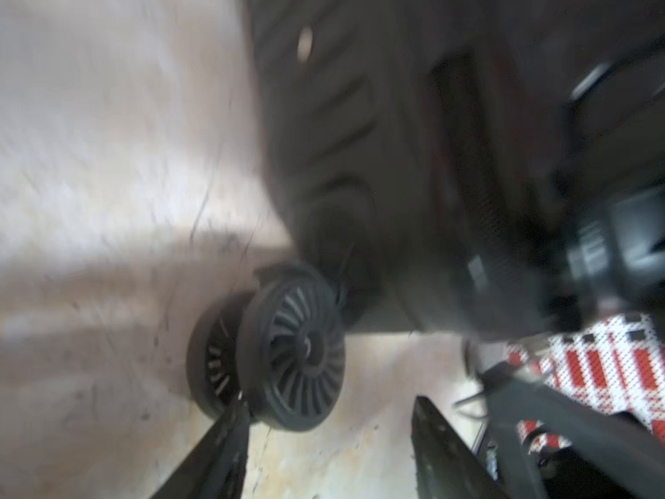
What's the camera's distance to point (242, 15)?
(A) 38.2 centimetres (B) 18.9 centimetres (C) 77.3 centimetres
B
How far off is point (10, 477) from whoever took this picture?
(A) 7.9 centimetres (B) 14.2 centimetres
A
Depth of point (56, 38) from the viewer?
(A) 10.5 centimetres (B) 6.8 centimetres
A
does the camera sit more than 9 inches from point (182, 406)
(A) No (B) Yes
A
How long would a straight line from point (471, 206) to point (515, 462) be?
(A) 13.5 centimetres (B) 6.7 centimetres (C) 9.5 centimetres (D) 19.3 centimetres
C
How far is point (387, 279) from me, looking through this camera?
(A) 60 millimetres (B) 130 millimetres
B
